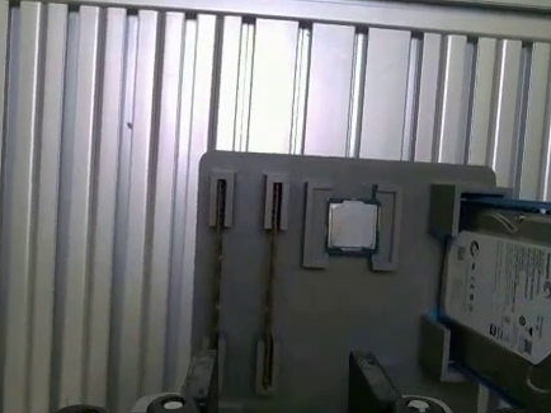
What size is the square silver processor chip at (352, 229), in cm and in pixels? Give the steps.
Actual size ≈ 3.5 cm
Endpoints: (352, 200), (352, 252)
Size in pixels = 252 − 200 = 52 px
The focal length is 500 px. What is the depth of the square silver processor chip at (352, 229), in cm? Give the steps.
Distance from the camera = focal length × actual size ÷ size in pixels = 500 × 3.5 ÷ 52 = 33.7 cm
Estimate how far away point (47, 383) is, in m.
0.352
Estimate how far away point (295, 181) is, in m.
0.340
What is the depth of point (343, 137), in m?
0.350
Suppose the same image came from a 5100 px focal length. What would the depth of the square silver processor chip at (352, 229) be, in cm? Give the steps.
Distance from the camera = focal length × actual size ÷ size in pixels = 5100 × 3.5 ÷ 52 = 343.3 cm
